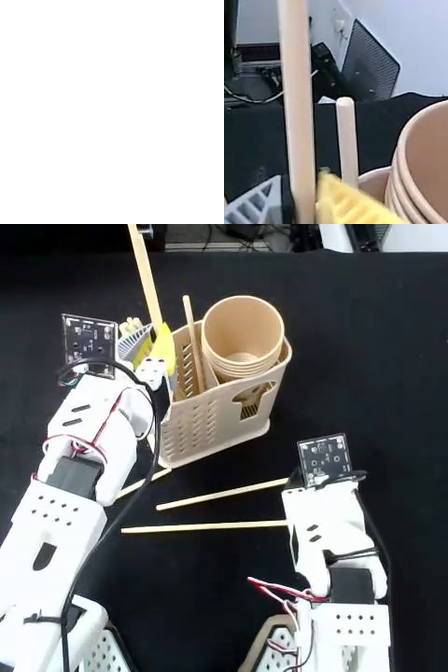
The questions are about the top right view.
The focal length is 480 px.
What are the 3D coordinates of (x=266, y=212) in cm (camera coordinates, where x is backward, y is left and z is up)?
(-10.7, 1.6, -2.2)

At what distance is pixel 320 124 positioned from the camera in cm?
46.1

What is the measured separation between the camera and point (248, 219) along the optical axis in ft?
0.36

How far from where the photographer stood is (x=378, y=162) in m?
0.42

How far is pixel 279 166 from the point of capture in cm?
39.6

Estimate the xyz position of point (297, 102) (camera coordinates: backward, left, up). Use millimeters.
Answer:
(-116, 9, 2)

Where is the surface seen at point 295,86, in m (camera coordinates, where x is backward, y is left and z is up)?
(-0.114, 0.010, 0.006)

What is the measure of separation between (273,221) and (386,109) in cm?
37.1

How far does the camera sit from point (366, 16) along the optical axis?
1.39m

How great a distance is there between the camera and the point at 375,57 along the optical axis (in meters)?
1.41

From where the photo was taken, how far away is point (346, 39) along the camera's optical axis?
1534 millimetres

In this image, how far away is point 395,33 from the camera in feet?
4.20

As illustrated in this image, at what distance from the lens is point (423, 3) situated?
1.15m
